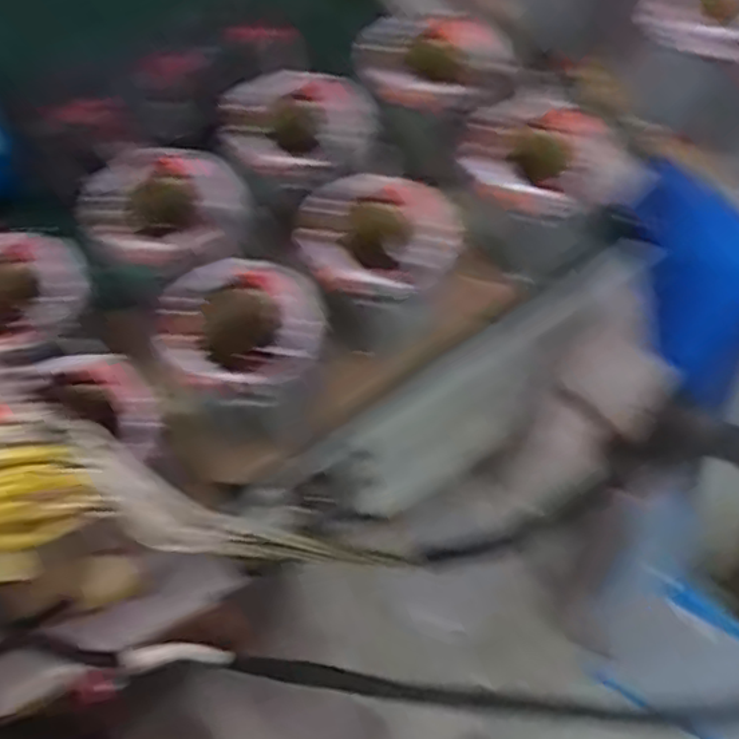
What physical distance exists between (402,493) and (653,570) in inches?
17.90

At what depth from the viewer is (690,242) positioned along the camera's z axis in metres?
1.01

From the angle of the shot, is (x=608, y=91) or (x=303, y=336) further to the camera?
(x=608, y=91)

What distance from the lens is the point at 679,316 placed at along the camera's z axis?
1097mm

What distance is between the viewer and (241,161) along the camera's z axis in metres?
0.89

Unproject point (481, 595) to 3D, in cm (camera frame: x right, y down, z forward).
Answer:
(20.7, 41.6, 145.2)

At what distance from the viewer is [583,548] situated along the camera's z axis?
4.576 feet

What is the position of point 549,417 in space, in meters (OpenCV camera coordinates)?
(0.343, 0.090, 1.492)

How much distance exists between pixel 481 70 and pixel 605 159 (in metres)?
0.18

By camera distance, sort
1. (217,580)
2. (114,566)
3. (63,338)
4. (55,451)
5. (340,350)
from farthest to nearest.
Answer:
1. (217,580)
2. (340,350)
3. (114,566)
4. (63,338)
5. (55,451)

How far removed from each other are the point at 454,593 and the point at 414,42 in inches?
38.01

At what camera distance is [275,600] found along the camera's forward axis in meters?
1.36

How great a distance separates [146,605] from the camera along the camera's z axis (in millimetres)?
1050

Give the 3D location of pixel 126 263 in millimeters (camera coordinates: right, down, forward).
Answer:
(-261, -114, 845)

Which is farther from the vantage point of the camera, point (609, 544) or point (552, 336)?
point (609, 544)

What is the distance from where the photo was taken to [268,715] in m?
1.36

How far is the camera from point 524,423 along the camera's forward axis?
155.1 centimetres

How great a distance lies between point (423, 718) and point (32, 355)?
3.172 feet

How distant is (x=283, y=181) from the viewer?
90.6cm

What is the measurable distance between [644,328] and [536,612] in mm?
600

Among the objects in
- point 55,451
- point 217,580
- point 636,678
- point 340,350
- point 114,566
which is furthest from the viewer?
point 636,678

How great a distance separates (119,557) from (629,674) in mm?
948

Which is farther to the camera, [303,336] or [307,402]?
[307,402]
